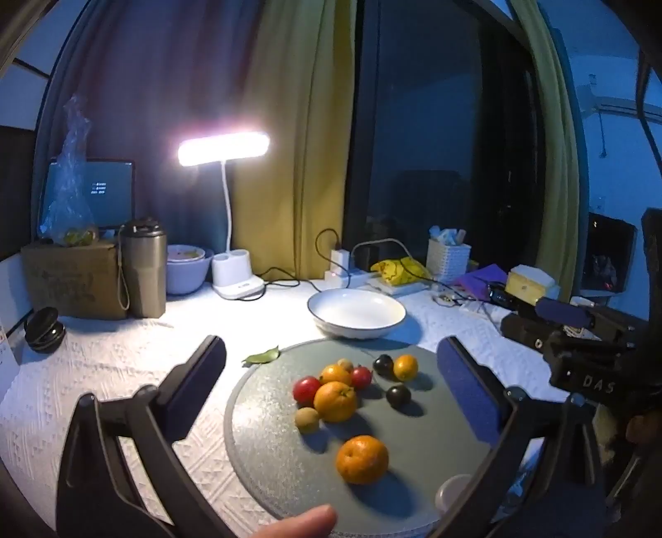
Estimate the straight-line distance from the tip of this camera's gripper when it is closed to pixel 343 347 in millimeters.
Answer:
257

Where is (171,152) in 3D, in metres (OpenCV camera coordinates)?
(-0.362, -0.263, 0.454)

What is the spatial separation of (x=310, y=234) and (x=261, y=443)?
19.30 inches

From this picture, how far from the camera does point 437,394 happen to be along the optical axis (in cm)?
26.8

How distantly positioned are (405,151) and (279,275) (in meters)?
0.549

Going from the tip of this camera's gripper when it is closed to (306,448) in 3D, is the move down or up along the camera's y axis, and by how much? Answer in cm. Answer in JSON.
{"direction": "down", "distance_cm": 13.5}

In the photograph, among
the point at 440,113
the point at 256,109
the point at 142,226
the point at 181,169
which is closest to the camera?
the point at 142,226

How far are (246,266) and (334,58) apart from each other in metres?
0.541

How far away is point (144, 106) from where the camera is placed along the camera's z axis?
37.0 cm

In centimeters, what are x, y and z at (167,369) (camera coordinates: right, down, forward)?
(-21.0, 13.3, 26.1)

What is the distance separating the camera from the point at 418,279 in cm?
61.6

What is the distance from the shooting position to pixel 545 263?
0.780 meters

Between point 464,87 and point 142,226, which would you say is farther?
point 464,87

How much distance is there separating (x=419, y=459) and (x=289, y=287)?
47.1 centimetres

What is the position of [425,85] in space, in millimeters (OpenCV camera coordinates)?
(347, -652, 692)

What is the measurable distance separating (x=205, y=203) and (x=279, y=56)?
1.201 ft

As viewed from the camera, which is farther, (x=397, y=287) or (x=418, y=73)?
(x=418, y=73)

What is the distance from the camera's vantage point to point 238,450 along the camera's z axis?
176 millimetres

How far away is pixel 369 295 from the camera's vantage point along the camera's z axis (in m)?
0.521

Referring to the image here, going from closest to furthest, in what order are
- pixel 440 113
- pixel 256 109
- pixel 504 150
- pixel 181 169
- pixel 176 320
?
1. pixel 176 320
2. pixel 256 109
3. pixel 181 169
4. pixel 440 113
5. pixel 504 150

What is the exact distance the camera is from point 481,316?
1.540 ft

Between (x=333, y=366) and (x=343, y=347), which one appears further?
(x=343, y=347)

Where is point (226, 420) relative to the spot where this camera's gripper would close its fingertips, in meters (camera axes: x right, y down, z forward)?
(-0.104, 0.122, 0.078)

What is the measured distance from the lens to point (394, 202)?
2.547 ft

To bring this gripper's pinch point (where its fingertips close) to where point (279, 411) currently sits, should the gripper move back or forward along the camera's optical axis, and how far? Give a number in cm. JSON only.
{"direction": "forward", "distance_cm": 10.4}

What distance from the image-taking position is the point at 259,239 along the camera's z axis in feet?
1.894

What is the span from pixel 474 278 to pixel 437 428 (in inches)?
19.65
